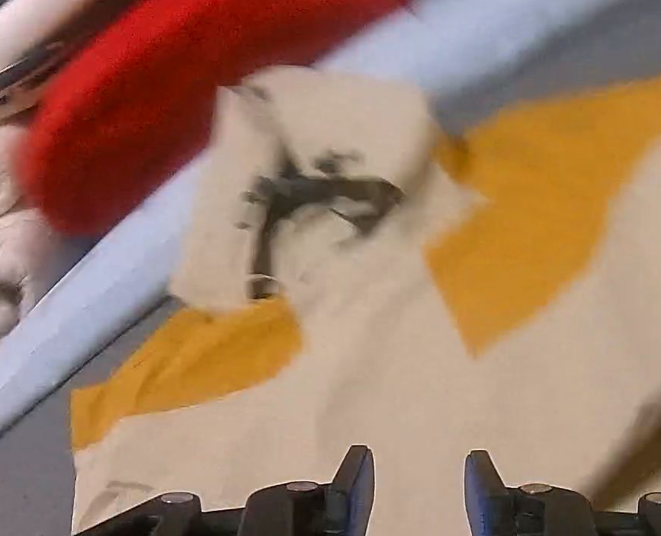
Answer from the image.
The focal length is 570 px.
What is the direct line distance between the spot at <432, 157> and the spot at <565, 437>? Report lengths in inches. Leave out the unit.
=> 9.6
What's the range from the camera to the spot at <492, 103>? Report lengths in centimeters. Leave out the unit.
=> 49.2
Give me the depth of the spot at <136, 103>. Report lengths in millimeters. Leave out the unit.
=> 684
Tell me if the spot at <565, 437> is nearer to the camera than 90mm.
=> No.
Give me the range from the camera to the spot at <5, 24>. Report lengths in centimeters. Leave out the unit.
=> 73.2
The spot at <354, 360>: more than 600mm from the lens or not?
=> No.
